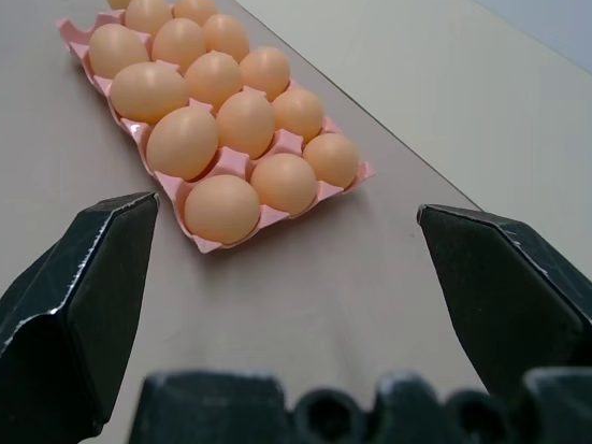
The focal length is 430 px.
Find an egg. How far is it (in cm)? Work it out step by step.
Position in the image: (221, 206)
Edge pixels: (184, 209), (259, 209)
Apparent size = 259 - 184 = 75 px
Actual size ~ 4.2 cm
Distance = focal length * actual size / apparent size = 430 * 4.2 / 75 = 24.1 cm
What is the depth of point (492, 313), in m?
0.073
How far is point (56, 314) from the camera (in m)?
0.056
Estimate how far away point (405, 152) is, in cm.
35.8
